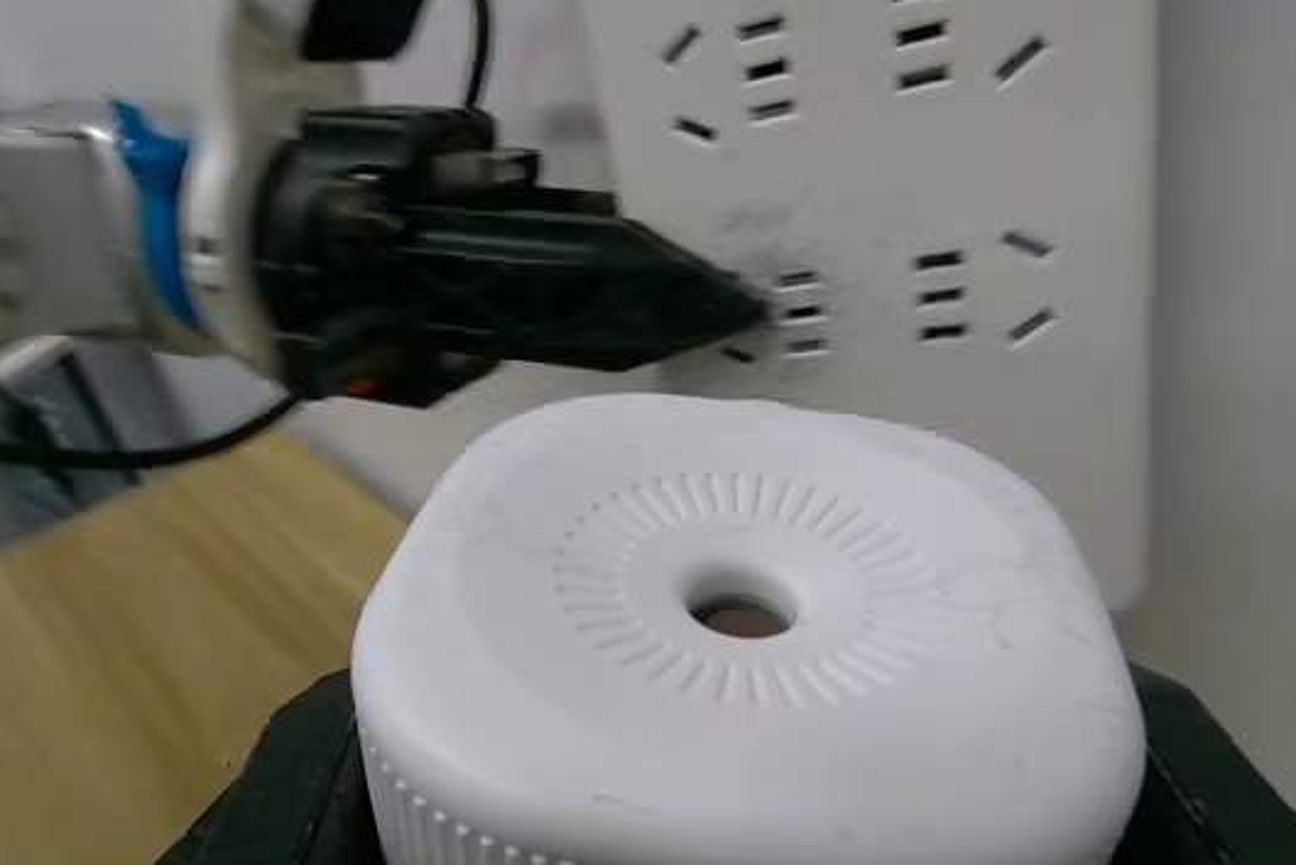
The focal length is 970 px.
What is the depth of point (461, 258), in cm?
18.5
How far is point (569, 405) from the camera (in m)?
0.094
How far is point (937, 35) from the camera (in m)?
0.155
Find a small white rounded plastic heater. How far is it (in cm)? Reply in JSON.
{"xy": [755, 741], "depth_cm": 6.1}
